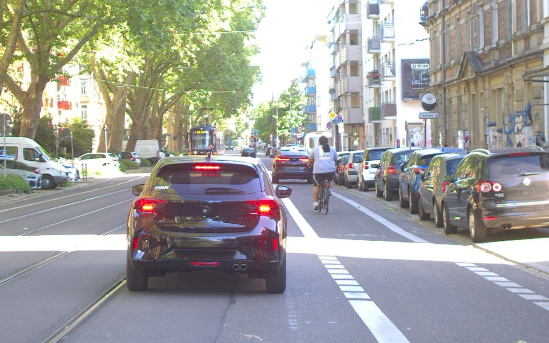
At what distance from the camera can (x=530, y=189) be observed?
72.7 feet

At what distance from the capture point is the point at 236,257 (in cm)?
1319

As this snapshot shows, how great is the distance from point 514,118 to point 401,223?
28168 millimetres

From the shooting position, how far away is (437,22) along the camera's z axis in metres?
73.3

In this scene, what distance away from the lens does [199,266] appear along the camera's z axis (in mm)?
13225

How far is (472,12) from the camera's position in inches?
2489

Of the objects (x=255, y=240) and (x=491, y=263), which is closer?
(x=255, y=240)

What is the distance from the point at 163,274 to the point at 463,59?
53910 mm

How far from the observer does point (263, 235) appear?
13.2 metres

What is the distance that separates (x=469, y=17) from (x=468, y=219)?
4131 centimetres

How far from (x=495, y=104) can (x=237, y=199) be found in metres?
45.1

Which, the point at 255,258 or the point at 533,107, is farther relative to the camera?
the point at 533,107

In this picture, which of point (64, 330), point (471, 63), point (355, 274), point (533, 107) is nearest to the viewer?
point (64, 330)

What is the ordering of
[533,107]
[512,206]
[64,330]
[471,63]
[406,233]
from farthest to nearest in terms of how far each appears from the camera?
1. [471,63]
2. [533,107]
3. [406,233]
4. [512,206]
5. [64,330]

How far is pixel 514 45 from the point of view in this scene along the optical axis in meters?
52.9

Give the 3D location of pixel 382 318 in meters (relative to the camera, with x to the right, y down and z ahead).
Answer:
(0.99, 1.34, 12.13)

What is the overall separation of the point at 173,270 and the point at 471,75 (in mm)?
49329

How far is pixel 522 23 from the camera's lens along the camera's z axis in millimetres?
51887

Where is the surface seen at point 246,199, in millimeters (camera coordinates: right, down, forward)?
(-281, 278, 13343)

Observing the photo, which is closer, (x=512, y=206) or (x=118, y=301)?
(x=118, y=301)

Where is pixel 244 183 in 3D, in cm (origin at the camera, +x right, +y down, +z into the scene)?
(-31, 12, 1347)

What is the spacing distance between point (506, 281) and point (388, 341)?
5609 mm

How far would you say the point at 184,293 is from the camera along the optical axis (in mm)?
13492
